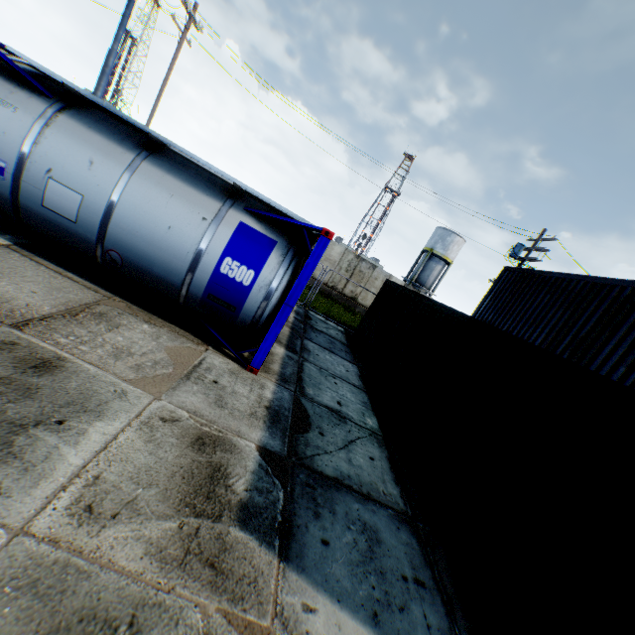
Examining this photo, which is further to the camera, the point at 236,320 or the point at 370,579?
the point at 236,320

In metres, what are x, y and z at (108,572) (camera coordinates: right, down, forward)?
(-1.46, 1.79, 2.23)

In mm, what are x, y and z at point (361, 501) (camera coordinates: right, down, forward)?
(604, 2518, 4344)

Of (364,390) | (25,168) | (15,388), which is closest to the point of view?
(15,388)

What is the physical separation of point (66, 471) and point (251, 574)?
5.90 feet

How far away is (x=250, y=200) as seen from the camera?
597 cm

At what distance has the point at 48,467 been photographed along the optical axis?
2.64m

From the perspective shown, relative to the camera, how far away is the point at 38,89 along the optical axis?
5.29 meters

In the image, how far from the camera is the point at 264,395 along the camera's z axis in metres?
5.57

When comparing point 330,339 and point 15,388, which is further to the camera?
point 330,339

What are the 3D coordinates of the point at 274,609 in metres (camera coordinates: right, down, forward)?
(-0.35, 2.36, 2.56)

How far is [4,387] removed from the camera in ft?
10.2

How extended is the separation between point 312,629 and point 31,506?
237cm

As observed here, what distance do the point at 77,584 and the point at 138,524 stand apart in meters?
0.54

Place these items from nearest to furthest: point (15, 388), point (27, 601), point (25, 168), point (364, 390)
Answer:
point (27, 601)
point (15, 388)
point (25, 168)
point (364, 390)

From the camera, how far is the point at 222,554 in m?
2.75

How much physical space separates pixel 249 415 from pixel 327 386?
9.75 ft

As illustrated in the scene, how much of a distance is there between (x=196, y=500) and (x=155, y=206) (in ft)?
15.3

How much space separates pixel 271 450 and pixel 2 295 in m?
4.24

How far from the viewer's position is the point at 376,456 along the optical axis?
5.66m

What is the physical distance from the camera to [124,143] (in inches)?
215

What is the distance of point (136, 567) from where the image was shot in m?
2.34

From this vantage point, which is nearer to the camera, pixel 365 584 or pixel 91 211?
pixel 365 584
